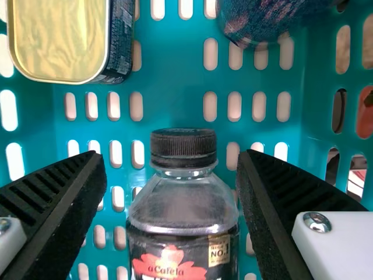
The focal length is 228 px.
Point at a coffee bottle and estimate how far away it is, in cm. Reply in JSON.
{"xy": [183, 204], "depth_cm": 11.9}
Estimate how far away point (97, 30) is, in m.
0.12
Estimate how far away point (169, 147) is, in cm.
12.0
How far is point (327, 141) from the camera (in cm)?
14.0
